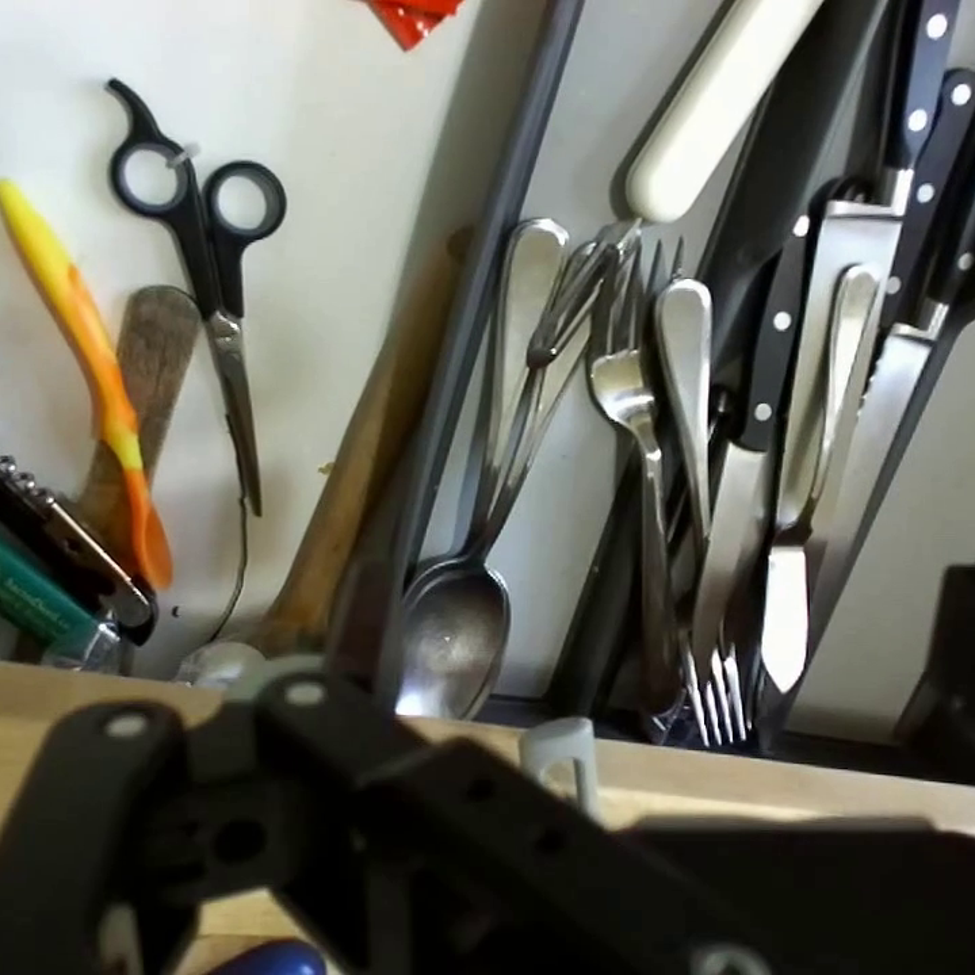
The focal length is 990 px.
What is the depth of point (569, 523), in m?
0.449
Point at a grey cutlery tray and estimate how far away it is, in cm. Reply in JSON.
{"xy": [488, 244], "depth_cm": 37.1}
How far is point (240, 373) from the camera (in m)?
0.394
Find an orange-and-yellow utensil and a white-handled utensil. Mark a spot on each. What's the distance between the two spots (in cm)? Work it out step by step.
Orange-and-yellow utensil: at (76, 318), depth ≈ 36.6 cm
White-handled utensil: at (719, 115), depth ≈ 36.7 cm
Offset across the image ≈ 24.9 cm
Depth offset = 36.7 - 36.6 = 0.1 cm
Distance = √(offset across the image² + depth offset²) = √(24.9² + 0.1²) = 24.9 cm
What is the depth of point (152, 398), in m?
0.393
